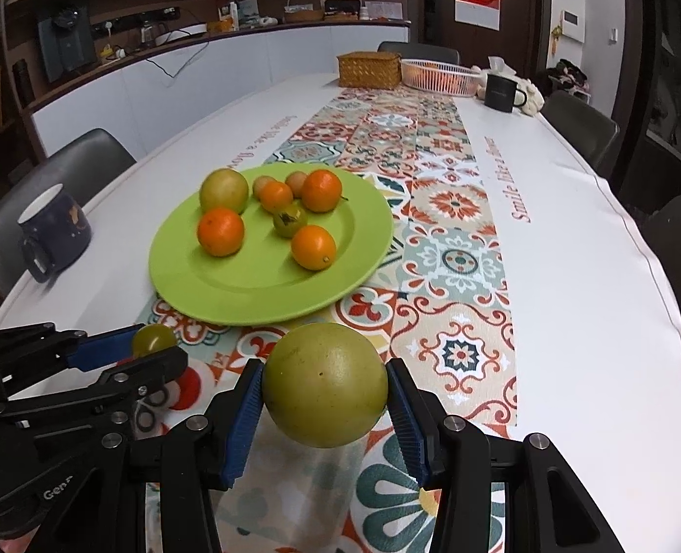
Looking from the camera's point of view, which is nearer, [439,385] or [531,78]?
[439,385]

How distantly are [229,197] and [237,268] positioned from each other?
72 mm

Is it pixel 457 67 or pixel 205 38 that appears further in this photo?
pixel 205 38

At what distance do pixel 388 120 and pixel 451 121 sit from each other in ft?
0.431

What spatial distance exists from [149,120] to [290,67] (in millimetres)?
1105

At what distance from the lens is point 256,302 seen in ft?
0.642

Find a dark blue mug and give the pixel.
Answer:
(54,231)

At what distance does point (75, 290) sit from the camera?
0.752 feet

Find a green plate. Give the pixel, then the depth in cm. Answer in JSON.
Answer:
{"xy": [232, 290], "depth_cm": 21.0}

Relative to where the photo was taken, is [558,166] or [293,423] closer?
[293,423]

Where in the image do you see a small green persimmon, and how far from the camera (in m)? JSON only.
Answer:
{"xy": [154, 339], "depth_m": 0.134}

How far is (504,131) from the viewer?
1.651 feet

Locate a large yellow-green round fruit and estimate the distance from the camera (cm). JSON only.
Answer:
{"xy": [324, 383], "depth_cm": 9.1}

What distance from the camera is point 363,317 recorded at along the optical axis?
0.205 meters

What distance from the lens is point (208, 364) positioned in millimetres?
180

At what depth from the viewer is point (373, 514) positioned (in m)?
0.118

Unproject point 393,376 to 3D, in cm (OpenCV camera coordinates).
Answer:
(1.9, 3.6, 10.3)

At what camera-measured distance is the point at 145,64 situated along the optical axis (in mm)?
742

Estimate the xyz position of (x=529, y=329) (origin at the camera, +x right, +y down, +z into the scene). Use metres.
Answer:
(0.143, 0.039, 0.192)

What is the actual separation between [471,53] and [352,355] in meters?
2.388

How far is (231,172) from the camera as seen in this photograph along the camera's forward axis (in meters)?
0.260
